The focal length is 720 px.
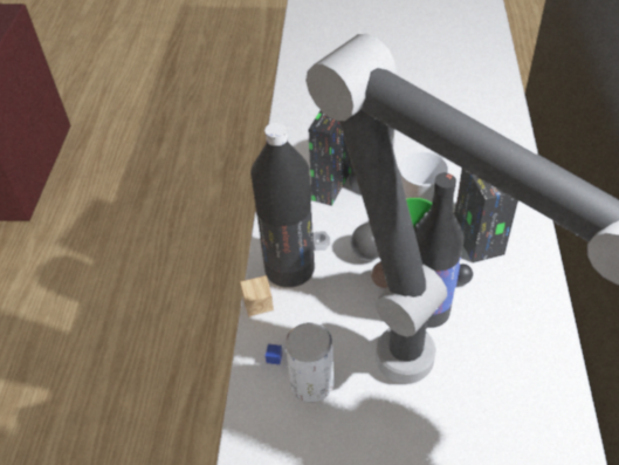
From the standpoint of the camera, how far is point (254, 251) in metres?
1.29

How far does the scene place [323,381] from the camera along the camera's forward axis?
1.05 metres

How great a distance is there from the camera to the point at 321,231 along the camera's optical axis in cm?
129.2

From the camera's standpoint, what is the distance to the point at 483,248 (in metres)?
1.22

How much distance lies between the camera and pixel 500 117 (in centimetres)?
150.8

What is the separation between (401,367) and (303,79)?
0.78 meters

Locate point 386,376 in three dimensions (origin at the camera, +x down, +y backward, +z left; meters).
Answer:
(0.221, -1.103, -0.119)

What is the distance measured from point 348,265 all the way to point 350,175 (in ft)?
0.63

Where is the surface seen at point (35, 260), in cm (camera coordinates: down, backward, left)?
(7.8, -209.5, 76.2)

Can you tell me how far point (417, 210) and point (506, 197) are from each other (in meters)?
0.17

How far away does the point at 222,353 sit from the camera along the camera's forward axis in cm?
186.1

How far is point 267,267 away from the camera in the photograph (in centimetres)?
122.0

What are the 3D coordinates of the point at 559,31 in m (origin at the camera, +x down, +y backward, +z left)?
(-0.514, -1.787, -0.638)

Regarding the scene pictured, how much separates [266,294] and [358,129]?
1.407 feet

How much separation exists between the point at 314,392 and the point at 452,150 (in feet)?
1.51

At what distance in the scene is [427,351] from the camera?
3.590 feet

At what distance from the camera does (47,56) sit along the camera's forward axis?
2.75 meters
